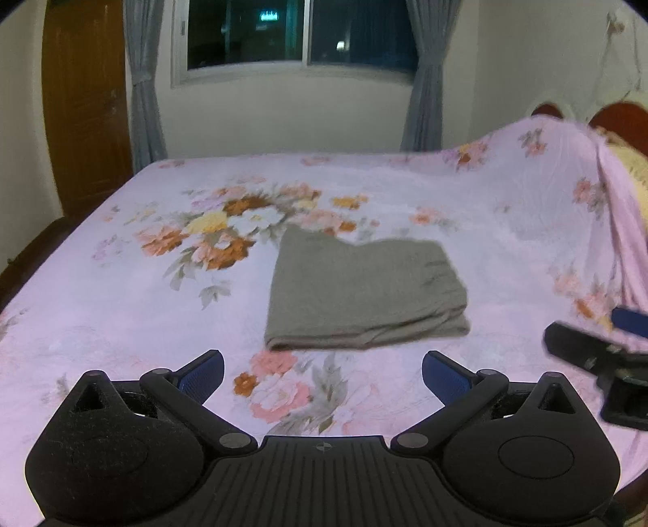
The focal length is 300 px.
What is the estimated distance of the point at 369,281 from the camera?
0.45m

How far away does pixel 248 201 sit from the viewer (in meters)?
0.79

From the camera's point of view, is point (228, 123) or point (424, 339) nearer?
point (424, 339)

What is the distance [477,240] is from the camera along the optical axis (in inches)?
25.41

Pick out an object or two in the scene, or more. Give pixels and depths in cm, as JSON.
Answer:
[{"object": "pants", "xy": [363, 294], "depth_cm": 43.2}, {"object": "bed", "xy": [122, 324], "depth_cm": 40.1}]

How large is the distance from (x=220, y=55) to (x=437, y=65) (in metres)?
1.42

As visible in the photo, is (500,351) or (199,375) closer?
(199,375)

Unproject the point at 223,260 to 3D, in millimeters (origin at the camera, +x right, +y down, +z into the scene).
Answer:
(-191, -37, 552)

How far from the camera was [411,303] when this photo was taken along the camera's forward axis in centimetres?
40.8

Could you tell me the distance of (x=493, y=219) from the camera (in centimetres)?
71.9

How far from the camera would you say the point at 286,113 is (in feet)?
5.66

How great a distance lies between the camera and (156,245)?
0.59 m

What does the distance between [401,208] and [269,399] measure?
0.61m

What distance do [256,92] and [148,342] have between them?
1.80m

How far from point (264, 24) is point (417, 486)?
220.0cm

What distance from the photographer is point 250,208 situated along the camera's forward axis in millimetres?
746

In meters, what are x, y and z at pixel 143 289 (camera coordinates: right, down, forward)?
(-0.325, 0.016, 0.473)

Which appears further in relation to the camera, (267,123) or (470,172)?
(267,123)
